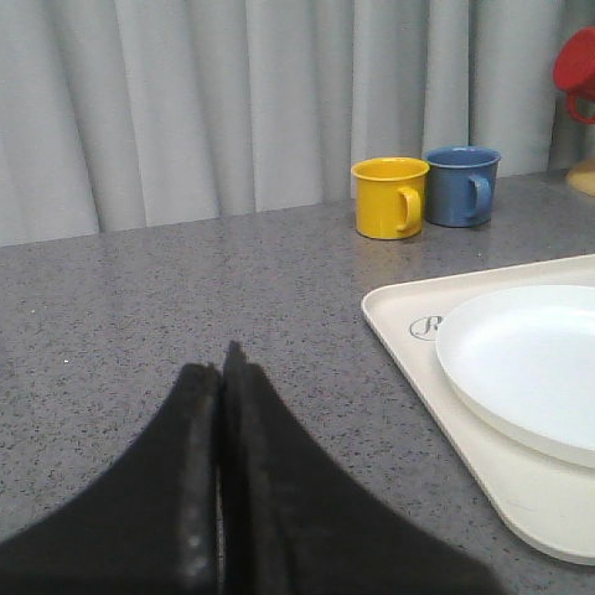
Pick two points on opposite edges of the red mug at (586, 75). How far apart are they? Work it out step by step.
Physical size ~ 10.2 cm
Opposite edges: (586, 27), (586, 123)
Size in pixels = 123 - 27 = 96 px
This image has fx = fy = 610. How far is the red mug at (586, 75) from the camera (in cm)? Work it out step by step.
Distance = focal length * physical size / size in pixels = 610 * 10.2 / 96 = 64.8 cm
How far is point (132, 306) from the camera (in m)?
0.550
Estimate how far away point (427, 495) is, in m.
0.321
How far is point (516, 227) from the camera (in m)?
0.632
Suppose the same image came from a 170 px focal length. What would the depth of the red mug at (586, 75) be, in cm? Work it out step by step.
Distance = focal length * physical size / size in pixels = 170 * 10.2 / 96 = 18.1 cm
